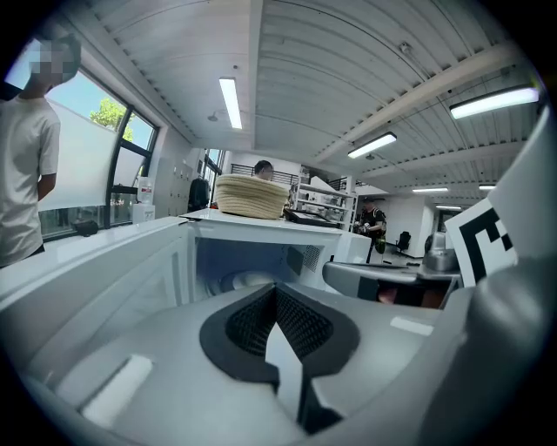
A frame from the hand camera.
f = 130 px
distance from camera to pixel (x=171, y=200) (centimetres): 225
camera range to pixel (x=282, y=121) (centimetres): 218
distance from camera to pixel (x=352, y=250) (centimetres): 29
